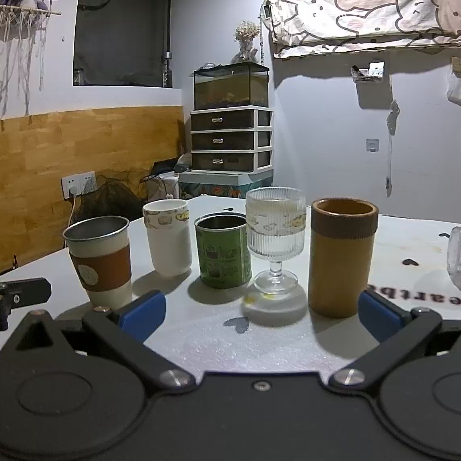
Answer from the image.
To reach the white ceramic cup at (168, 216), the tall tan cylinder cup at (343, 224) would have to move horizontally in the image, toward the left.
In this photo, the way the tall tan cylinder cup at (343, 224) must go, left or right, to reach the green tin at (221, 234) is left.
